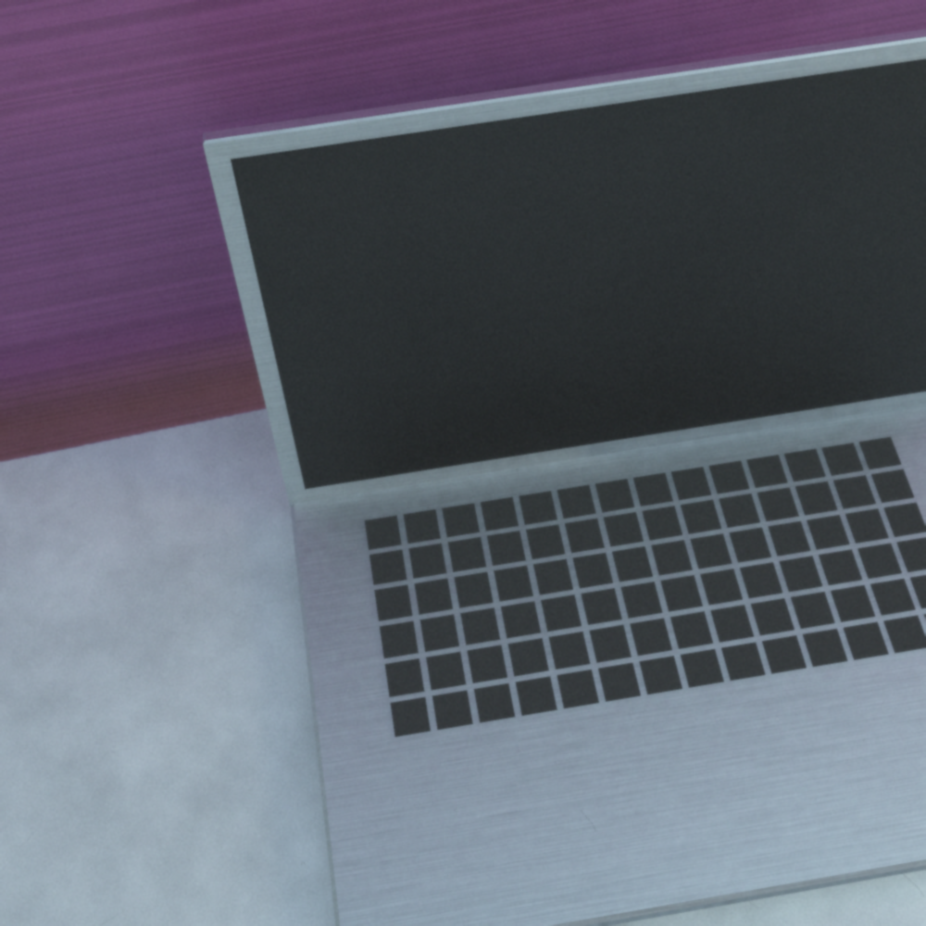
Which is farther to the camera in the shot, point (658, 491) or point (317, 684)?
point (658, 491)

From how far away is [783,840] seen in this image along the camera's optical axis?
0.570 metres

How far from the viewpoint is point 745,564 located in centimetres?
63.8

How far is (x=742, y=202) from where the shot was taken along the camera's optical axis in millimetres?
578

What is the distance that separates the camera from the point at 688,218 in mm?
580

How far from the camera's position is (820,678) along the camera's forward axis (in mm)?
607

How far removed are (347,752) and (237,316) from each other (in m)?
0.237

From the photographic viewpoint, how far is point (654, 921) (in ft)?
1.858

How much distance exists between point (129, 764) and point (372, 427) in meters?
0.189

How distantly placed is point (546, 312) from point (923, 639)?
22.6 centimetres

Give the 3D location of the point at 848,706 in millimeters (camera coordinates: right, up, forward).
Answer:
(171, -108, 600)

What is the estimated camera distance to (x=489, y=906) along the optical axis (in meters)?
0.560

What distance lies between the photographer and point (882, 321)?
638 millimetres

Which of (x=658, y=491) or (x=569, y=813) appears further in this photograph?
(x=658, y=491)

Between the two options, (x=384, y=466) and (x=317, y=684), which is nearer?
(x=317, y=684)

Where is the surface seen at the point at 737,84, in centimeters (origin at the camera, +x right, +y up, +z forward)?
(10.9, 15.0, 53.8)

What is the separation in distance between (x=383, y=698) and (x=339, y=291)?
183mm
